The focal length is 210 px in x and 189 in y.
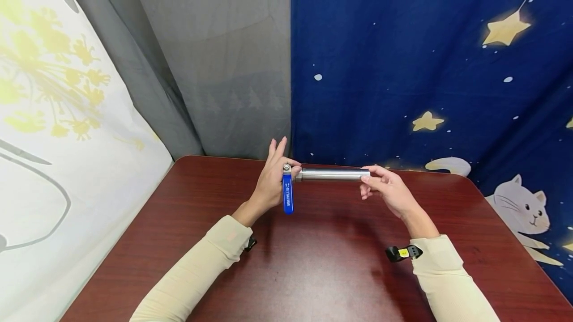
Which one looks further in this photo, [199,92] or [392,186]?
[199,92]

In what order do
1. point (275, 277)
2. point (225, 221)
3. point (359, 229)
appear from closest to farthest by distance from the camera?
point (225, 221)
point (275, 277)
point (359, 229)

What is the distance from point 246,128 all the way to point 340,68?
1.108 feet

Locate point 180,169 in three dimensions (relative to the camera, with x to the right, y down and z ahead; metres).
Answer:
(-0.360, 0.034, 0.684)

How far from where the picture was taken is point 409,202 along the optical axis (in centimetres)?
39.6

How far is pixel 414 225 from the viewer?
1.275 ft

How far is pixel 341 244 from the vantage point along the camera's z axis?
520mm

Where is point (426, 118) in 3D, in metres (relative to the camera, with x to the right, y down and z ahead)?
(0.368, -0.128, 0.578)

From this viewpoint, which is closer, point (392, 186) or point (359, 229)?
point (392, 186)

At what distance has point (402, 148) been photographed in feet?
2.191

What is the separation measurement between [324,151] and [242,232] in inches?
15.97

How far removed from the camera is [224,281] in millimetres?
439

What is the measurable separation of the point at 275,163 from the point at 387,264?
370 millimetres

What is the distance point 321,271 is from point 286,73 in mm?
510

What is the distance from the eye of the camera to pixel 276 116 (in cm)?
59.4

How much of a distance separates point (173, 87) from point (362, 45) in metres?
0.556

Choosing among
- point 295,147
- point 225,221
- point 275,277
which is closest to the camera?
point 225,221

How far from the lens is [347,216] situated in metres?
0.571

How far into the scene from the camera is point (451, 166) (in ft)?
2.278

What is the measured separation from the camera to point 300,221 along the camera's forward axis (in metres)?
0.556

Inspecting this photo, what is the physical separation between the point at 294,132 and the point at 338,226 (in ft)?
1.035

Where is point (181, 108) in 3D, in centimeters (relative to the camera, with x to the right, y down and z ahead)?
(-34.3, -17.8, 65.6)

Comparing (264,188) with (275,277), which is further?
(275,277)
